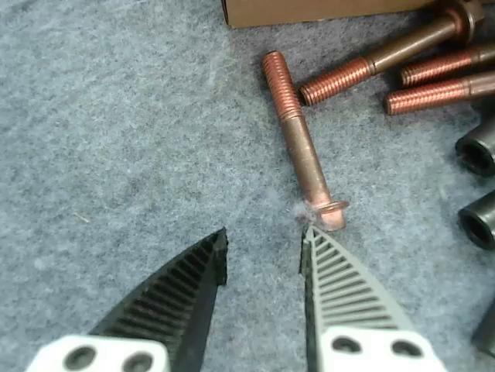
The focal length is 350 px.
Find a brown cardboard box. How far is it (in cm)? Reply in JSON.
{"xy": [243, 13], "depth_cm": 13.9}
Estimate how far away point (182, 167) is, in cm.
14.3
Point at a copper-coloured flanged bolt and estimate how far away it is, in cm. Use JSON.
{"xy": [302, 150], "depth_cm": 13.3}
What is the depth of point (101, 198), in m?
0.142
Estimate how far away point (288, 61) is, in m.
0.148
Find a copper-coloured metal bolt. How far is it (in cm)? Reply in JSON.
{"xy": [476, 85], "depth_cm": 13.2}
